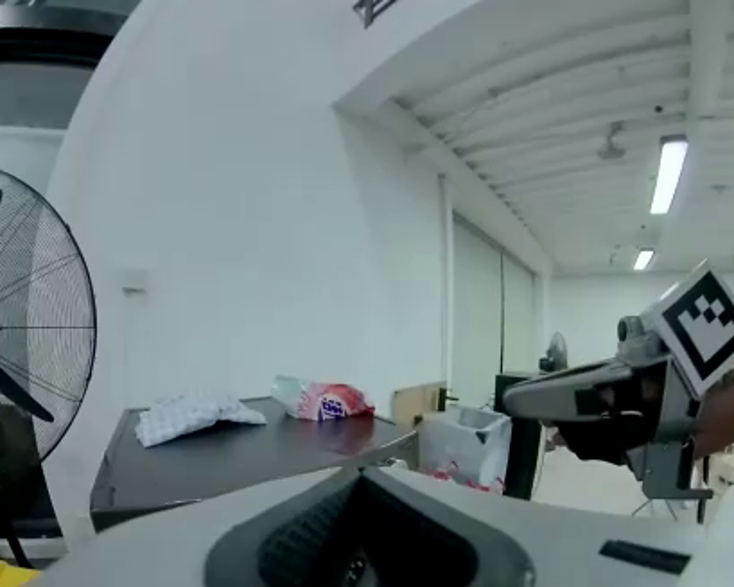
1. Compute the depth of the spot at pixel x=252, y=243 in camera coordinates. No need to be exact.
112 cm
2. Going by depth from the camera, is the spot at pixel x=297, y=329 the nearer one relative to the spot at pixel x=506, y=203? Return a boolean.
true
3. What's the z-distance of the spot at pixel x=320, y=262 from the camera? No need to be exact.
135 cm
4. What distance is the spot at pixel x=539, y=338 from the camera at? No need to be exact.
439 cm
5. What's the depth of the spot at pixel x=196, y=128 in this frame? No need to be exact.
98 cm
